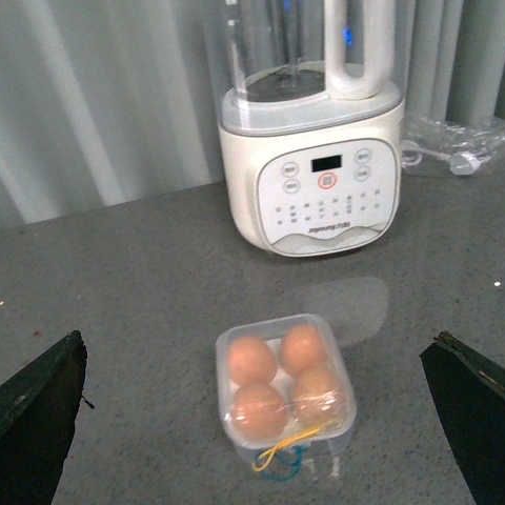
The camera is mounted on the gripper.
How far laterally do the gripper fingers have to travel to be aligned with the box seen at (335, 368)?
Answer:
7.9 cm to the right
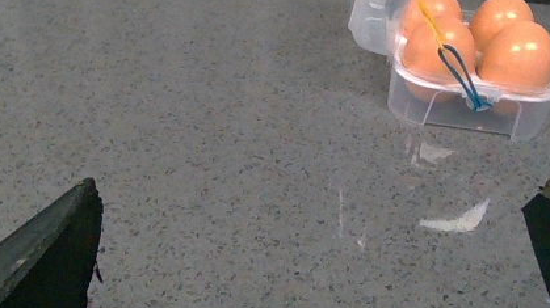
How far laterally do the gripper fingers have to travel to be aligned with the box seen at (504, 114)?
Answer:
13.2 cm to the right
